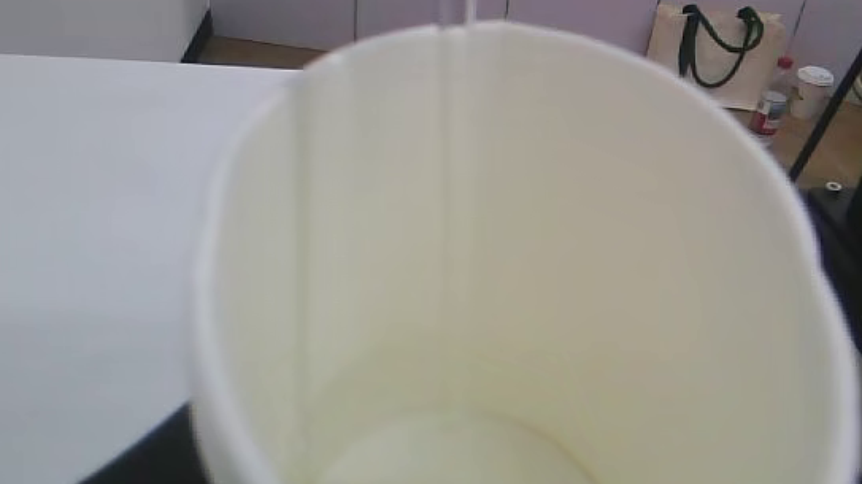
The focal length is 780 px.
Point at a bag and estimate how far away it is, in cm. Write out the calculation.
Location: (721, 51)
Edges: (651, 37), (774, 65)
Size in the image = sqrt((774 - 651)**2 + (65 - 37)**2) = 126 px
Real size ~ 36.9 cm
Depth = focal length * real size / size in the image = 780 * 36.9 / 126 = 228.4 cm
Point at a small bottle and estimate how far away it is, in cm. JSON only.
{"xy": [767, 115], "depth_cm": 214.9}
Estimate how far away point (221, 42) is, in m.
2.076
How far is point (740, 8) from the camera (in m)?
2.140
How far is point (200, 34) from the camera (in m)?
1.963
